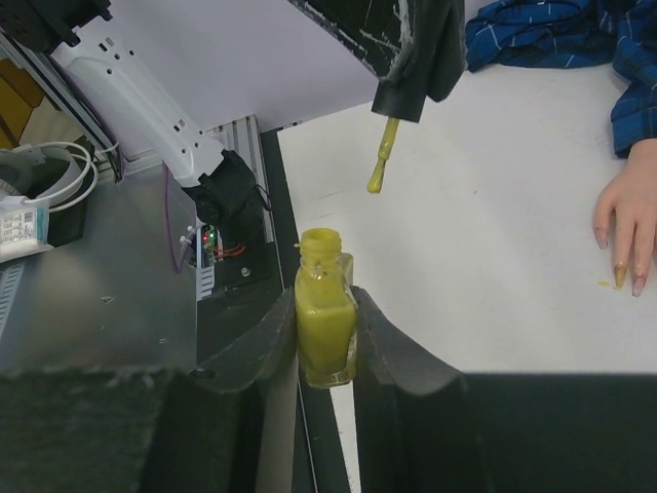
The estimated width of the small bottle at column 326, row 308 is 1.7 centimetres.
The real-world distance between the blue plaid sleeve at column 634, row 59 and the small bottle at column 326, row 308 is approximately 72.9 centimetres.
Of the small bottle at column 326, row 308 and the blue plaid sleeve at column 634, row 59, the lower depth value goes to the small bottle.
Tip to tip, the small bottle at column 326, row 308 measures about 4.8 centimetres.
